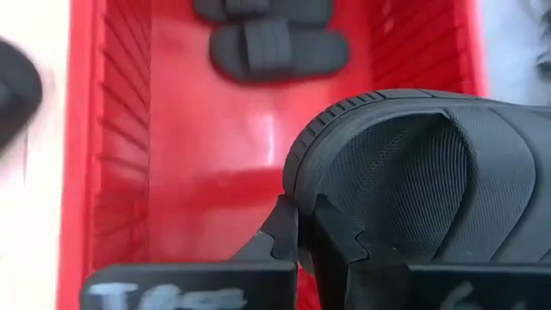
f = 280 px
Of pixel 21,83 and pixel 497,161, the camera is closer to pixel 497,161.
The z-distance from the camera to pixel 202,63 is 18 inches.
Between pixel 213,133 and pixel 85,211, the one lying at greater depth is pixel 213,133.
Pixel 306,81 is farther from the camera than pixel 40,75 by 5 inches.
